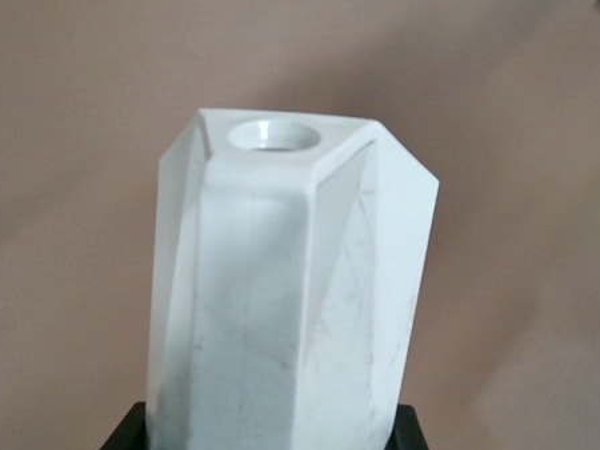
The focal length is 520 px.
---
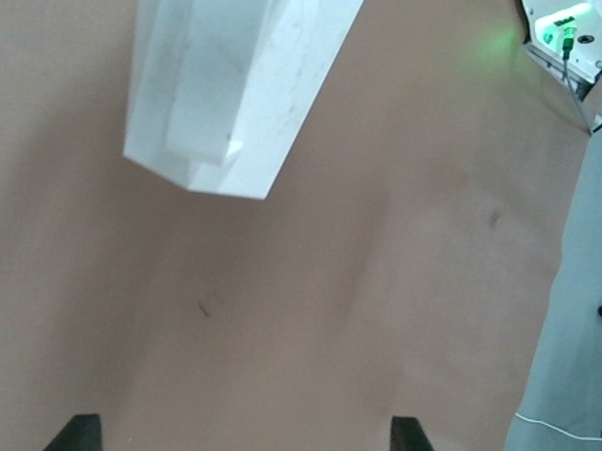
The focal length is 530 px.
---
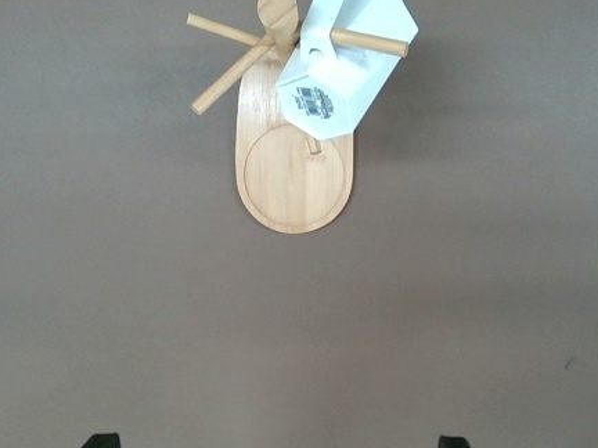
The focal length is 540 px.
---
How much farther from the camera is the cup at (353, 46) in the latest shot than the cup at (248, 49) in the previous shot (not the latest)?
6.9in.
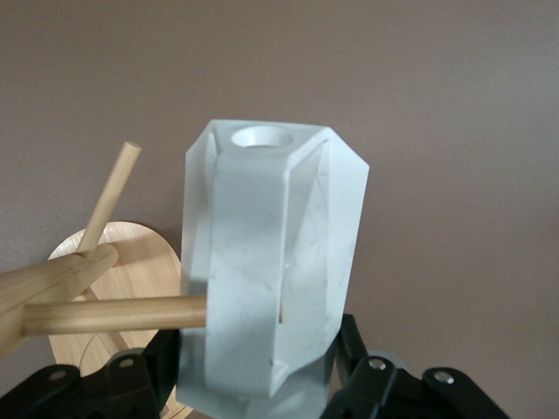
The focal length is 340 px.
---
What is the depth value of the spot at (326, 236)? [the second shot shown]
25.0in.
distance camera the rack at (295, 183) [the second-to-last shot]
25.2in.
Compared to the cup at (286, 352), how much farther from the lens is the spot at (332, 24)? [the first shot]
18.5in.
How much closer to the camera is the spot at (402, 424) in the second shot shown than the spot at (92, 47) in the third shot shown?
19.4in.
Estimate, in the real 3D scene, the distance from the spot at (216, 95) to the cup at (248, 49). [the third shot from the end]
0.8in.
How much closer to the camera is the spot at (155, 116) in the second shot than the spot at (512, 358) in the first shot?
17.5in.
